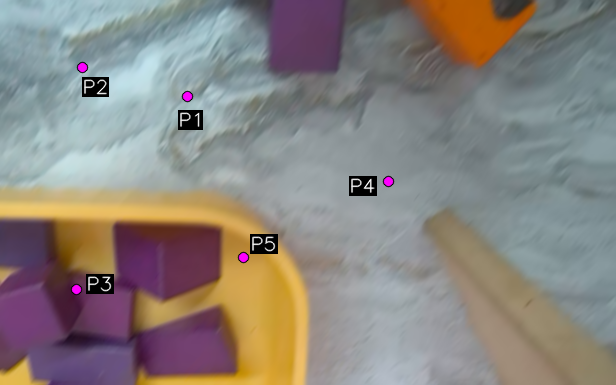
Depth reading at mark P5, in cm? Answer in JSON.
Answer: {"estimate_cm": 27.7}
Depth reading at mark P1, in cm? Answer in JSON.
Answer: {"estimate_cm": 25.6}
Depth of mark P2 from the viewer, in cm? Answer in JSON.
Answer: {"estimate_cm": 24.6}
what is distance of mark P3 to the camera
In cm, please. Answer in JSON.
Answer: {"estimate_cm": 25.6}
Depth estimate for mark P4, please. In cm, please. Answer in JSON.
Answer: {"estimate_cm": 28.1}
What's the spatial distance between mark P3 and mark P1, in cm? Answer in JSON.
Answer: {"estimate_cm": 11.0}
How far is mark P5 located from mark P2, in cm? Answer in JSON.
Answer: {"estimate_cm": 11.8}
